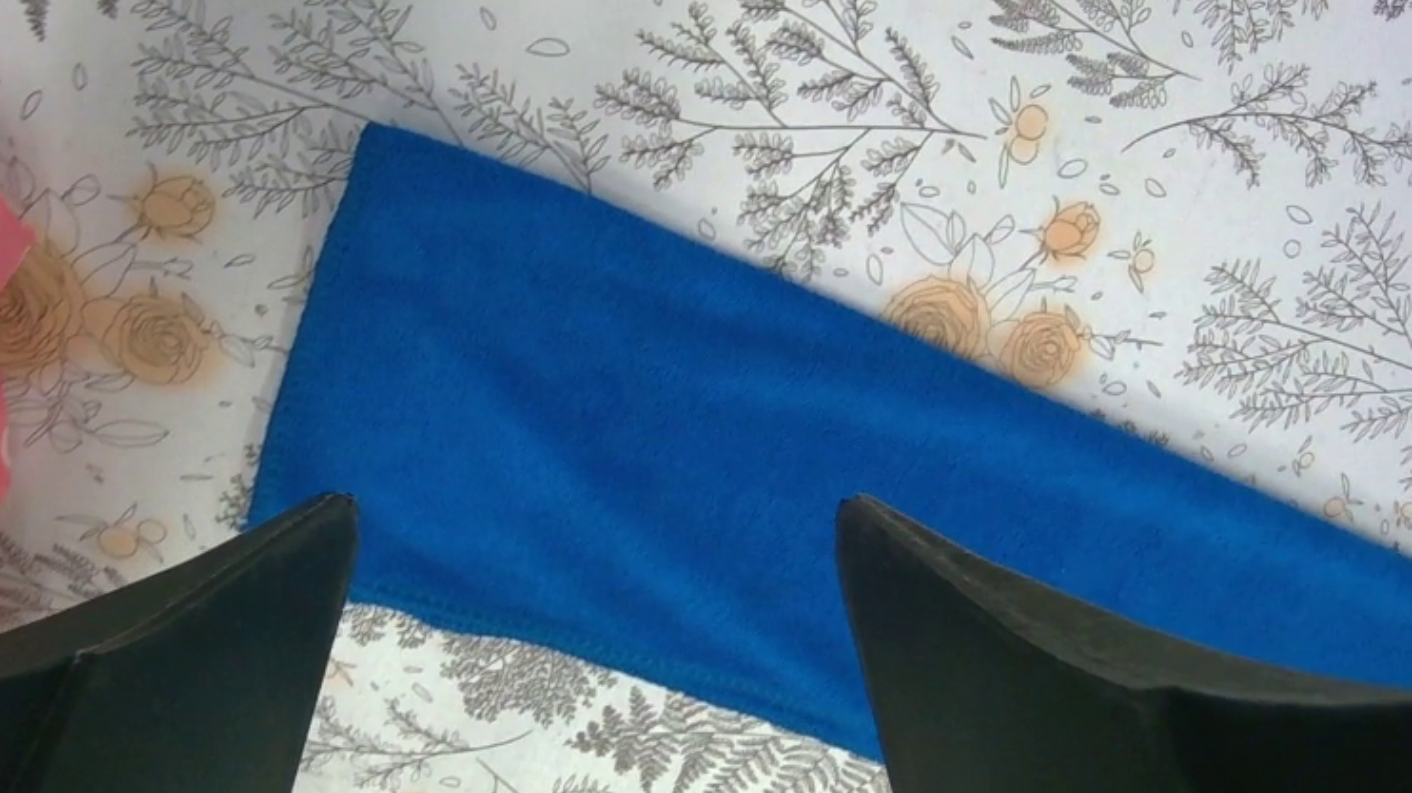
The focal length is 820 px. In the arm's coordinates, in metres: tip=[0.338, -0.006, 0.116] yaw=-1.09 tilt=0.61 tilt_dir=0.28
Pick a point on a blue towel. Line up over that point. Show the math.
Blue towel: pixel (596, 411)
Where the gripper would land: (553, 375)
Gap right in the image: about 0.013 m
Gap up in the image: about -0.012 m
Image right, in the arm's axes = (cos(yaw), sin(yaw)) = (cos(-1.09), sin(-1.09)) = (0.462, -0.887)
Image up, in the arm's axes = (-sin(yaw), cos(yaw)) = (0.887, 0.462)
Move = gap right * image right + gap up * image up = 0.013 * (0.462, -0.887) + (-0.012) * (0.887, 0.462) = (-0.005, -0.017) m
Goal = tip + move = (0.338, -0.006) + (-0.005, -0.017) = (0.333, -0.023) m
Length of the move = sqrt((-0.005)^2 + (-0.017)^2) = 0.018 m
Lined up already (within 0.02 m)? 0.018 < 0.02, so yes
